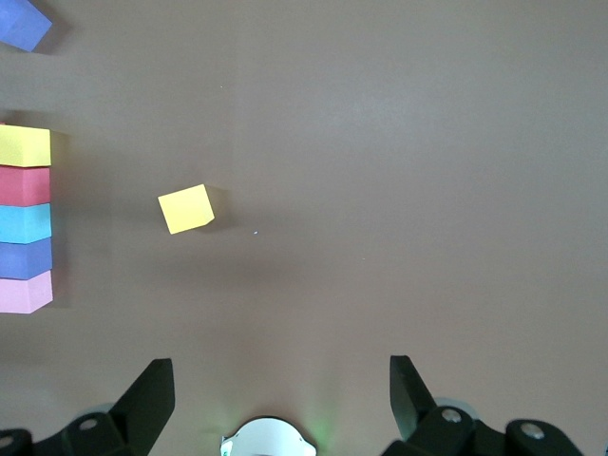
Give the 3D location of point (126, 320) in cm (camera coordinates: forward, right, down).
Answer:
(68.3, -33.5, 17.0)

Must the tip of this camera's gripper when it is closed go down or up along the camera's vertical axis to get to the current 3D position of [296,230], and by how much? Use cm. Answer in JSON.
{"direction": "up", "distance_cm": 5.8}

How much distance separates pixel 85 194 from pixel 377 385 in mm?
641

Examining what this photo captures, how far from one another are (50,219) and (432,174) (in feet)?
2.204

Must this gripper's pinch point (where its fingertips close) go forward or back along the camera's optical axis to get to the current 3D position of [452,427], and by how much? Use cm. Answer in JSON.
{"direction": "back", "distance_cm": 6.5}

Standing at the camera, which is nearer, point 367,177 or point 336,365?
point 367,177

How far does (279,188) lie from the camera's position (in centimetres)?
63.1

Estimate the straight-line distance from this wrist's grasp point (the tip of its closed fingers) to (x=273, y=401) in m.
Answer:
0.622

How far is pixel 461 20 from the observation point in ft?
1.890

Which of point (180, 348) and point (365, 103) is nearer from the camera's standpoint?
point (365, 103)

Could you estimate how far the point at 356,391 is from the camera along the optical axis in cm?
71.3

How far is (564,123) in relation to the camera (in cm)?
60.8

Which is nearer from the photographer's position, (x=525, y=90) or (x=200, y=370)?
(x=525, y=90)

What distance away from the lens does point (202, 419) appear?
2.388 ft

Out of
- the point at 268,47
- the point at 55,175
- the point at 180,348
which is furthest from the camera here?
the point at 180,348

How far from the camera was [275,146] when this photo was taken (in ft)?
2.025

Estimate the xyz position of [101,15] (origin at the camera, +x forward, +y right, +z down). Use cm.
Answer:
(57.6, -32.4, -33.9)

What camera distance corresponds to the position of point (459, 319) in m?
0.681

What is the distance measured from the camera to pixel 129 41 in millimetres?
584

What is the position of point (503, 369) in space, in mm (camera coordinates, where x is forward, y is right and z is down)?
(702, 380, 269)

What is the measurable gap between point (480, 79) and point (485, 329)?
444mm

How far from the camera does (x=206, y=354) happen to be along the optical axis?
0.697m

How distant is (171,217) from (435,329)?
51.0cm

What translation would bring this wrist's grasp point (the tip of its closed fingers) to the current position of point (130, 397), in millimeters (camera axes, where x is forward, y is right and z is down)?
(-47, -45, -6)

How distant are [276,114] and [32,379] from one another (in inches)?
27.22

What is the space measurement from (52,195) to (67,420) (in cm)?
45.3

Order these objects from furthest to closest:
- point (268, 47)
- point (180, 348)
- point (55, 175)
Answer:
point (180, 348) > point (55, 175) > point (268, 47)
